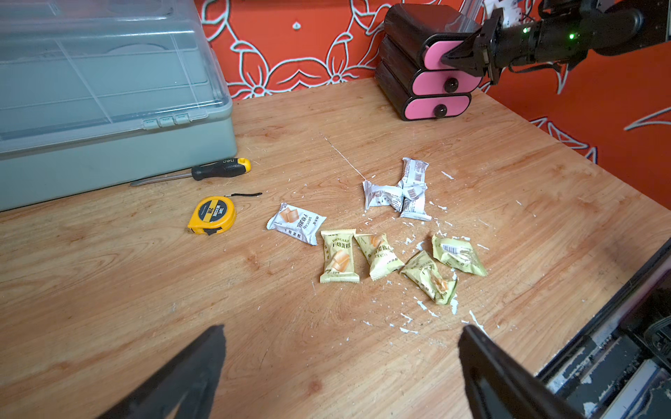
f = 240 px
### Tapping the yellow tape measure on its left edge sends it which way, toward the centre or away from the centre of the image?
Toward the centre.

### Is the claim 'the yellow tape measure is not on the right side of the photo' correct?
Yes.

